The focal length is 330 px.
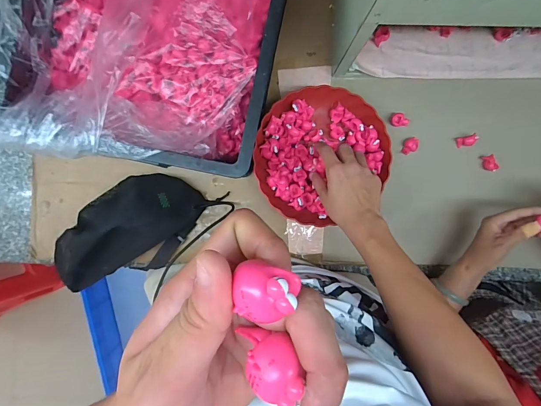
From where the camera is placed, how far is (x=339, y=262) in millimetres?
632

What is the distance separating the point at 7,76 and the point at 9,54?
0.029 meters

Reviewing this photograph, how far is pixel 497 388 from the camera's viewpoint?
1.027 feet

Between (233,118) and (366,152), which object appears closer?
(233,118)

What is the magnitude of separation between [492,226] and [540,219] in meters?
0.065

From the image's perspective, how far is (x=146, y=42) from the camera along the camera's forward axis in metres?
0.509

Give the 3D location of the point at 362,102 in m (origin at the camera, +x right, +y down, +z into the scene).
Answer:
(0.167, -0.180, 0.577)

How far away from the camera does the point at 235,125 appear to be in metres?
0.539

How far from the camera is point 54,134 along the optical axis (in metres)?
0.449

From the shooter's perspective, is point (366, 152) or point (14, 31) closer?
point (14, 31)

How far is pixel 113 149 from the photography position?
0.454 m

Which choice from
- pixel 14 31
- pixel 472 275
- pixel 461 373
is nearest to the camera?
pixel 461 373

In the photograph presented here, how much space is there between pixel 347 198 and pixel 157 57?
1.198ft

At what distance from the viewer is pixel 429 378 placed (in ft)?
1.129

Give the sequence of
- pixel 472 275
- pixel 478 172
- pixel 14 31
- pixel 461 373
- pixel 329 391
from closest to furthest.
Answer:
pixel 329 391, pixel 461 373, pixel 14 31, pixel 472 275, pixel 478 172

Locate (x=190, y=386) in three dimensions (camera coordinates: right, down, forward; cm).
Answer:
(-3.1, 7.2, 13.3)

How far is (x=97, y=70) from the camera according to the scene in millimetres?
453

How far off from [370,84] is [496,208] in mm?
332

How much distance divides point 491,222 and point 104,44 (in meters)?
0.652

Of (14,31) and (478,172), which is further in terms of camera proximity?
(478,172)

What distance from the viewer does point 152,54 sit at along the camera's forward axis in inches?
20.07

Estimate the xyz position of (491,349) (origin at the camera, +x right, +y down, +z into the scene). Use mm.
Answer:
(361, 236, 526)

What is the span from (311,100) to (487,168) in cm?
35.6
